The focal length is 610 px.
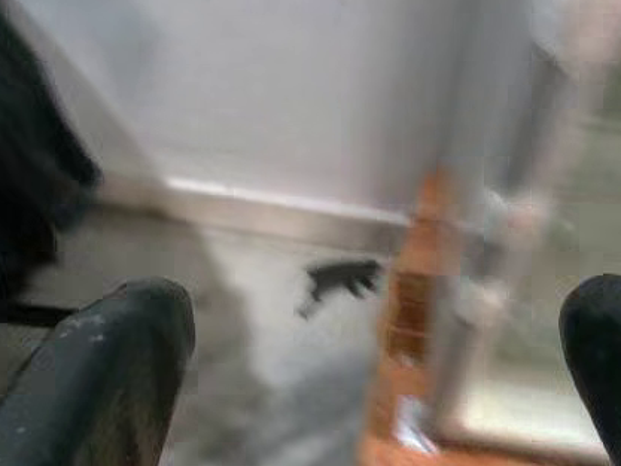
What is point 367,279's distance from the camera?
3.089 feet

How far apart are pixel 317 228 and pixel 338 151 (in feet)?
0.469

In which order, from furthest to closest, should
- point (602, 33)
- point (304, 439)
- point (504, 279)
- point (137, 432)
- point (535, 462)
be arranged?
1. point (304, 439)
2. point (535, 462)
3. point (504, 279)
4. point (602, 33)
5. point (137, 432)

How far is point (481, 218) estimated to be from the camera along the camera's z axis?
1.081 feet

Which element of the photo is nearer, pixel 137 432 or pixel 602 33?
pixel 137 432

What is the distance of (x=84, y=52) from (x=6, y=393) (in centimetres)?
88.0

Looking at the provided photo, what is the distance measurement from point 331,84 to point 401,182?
0.181m

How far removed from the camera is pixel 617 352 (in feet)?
0.264

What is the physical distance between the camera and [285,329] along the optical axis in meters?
0.886

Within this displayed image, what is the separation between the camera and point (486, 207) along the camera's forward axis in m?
0.322

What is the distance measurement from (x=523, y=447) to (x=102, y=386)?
54.4 cm

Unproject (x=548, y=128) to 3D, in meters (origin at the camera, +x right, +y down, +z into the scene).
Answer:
(0.112, -0.049, 0.282)

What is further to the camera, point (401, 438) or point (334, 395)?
point (334, 395)

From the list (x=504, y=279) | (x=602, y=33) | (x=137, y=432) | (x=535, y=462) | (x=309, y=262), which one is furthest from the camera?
(x=309, y=262)

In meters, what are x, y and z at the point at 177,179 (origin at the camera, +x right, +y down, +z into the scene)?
(-0.211, -0.083, 0.986)

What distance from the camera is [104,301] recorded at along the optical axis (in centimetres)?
8.4

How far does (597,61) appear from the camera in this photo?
10.11 inches

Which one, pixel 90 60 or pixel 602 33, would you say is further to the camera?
pixel 90 60

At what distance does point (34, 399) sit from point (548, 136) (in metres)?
0.272

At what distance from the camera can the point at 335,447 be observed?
0.778 meters

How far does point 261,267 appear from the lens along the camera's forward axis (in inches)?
37.70

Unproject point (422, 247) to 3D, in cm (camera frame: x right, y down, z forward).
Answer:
(14.2, 2.0, 76.8)

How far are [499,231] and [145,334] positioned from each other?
0.922 feet
